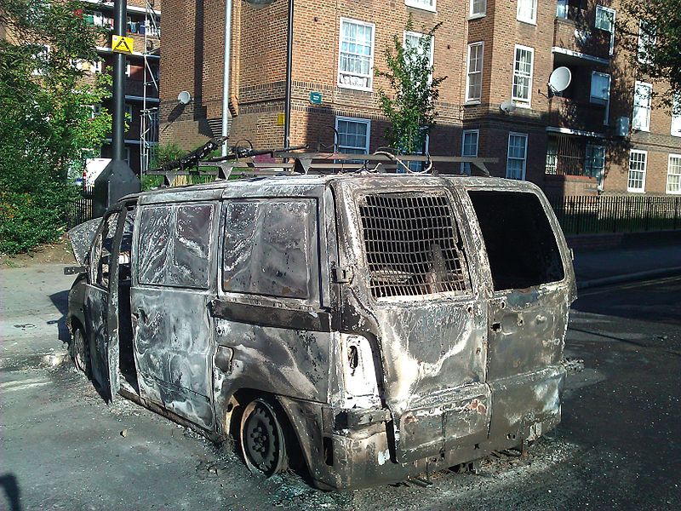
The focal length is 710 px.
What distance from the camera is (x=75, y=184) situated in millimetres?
16109

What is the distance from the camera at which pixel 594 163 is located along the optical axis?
30.0 meters

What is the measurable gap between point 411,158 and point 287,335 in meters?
1.88

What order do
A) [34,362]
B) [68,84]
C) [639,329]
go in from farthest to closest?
[68,84], [639,329], [34,362]

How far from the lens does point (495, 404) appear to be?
4.54m

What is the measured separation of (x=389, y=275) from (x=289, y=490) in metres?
1.52

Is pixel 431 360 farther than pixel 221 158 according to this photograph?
No

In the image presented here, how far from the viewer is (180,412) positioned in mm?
5348

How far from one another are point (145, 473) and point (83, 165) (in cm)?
1343

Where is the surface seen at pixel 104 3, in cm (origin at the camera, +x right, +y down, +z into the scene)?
(-557, -594, 1680)

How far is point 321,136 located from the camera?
2070cm

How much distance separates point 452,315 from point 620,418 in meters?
2.66

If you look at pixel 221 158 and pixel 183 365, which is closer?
pixel 183 365

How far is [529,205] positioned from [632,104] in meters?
28.1

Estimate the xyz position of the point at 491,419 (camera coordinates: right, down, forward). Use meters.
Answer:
(0.96, 1.04, 4.52)

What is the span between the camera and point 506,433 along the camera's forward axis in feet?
15.3

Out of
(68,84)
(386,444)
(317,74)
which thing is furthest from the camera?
(317,74)

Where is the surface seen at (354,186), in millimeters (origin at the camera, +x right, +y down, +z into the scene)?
(83, -406, 4219)

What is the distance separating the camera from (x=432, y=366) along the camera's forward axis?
4.29 meters

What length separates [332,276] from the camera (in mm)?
4074

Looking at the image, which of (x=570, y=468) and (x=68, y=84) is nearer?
(x=570, y=468)

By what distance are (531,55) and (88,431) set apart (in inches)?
921

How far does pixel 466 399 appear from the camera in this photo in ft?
14.3
